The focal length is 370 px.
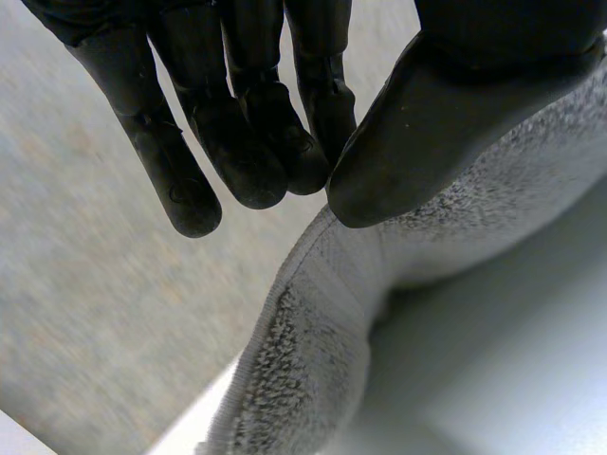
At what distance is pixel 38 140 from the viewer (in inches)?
20.84

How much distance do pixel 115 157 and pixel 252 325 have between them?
342 mm

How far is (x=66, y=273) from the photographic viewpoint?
535mm

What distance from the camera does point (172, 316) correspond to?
1.908ft

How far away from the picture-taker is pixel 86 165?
54.9 cm

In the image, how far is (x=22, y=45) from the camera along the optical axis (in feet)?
1.726

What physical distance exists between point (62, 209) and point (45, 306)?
140 mm

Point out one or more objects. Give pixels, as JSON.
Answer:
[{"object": "towel", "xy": [313, 351]}]

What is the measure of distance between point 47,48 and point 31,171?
0.593 feet

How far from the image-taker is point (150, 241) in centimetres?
57.5

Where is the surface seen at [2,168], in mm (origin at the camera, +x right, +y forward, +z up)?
(-421, 514, 87)

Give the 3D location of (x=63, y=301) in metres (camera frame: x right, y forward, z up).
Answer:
(-0.348, 0.532, -0.103)

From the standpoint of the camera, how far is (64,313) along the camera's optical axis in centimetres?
53.2

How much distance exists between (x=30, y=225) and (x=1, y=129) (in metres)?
0.138

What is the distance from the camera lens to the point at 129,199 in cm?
56.8
